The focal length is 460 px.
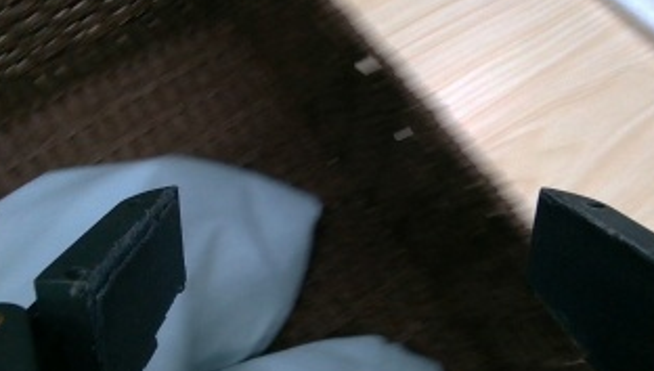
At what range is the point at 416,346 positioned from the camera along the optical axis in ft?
0.784

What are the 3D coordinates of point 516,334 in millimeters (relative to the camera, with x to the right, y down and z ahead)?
(80, 63, 194)

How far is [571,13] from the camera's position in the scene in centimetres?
32.6

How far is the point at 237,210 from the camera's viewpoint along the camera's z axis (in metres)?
0.253

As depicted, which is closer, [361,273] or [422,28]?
[361,273]

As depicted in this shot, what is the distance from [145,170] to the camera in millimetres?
259

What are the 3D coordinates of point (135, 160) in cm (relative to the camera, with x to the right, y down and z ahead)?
(-11.6, -1.5, 27.1)

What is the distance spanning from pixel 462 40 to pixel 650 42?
0.432ft

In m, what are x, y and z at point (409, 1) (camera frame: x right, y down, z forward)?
(0.059, -0.133, 0.327)

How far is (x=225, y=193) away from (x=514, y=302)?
0.516 feet

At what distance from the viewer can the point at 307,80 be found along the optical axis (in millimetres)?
245

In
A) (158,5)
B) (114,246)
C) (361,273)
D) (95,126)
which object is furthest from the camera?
(158,5)

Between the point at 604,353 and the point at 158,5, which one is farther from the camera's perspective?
the point at 158,5

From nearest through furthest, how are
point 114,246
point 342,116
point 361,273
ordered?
point 114,246 < point 342,116 < point 361,273

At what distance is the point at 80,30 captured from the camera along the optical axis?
293 mm

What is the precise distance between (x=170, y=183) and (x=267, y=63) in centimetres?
9.7

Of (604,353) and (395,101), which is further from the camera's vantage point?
(395,101)

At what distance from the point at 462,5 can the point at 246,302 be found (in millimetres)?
253

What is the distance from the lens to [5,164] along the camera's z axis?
0.267 m

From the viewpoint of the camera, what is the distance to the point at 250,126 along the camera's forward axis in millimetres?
281

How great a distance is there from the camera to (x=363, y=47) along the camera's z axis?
177 mm

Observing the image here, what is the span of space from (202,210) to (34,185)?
0.105 m
